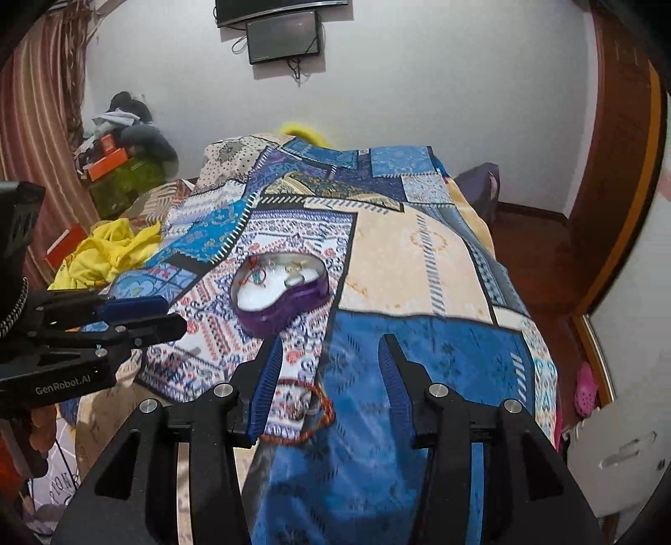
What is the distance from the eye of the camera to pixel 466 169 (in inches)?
54.79

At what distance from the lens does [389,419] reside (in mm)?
161

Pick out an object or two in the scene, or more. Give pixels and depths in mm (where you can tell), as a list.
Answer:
- purple heart-shaped jewelry box (285, 308): 233 mm
- red beaded bracelet (323, 419)
- pink slipper (585, 386)

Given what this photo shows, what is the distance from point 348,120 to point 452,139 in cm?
64.0

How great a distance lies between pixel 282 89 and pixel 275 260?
1398 millimetres

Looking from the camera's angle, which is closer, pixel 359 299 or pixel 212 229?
pixel 359 299

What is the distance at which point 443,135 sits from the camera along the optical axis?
1267mm

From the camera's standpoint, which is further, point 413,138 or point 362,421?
point 413,138

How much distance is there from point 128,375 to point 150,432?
20.6 cm

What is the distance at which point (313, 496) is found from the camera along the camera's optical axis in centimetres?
12.6

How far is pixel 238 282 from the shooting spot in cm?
25.9

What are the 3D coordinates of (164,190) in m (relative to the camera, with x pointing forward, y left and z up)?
(1.013, 0.780, 0.416)

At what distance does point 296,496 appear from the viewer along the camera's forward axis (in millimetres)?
125

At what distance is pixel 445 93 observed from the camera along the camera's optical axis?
3.533 feet

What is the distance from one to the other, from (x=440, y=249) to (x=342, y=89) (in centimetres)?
131.7

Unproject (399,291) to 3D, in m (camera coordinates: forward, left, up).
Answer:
(0.266, -0.076, -0.015)

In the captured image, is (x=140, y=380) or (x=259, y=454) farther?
(x=140, y=380)

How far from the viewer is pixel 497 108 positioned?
1055 mm
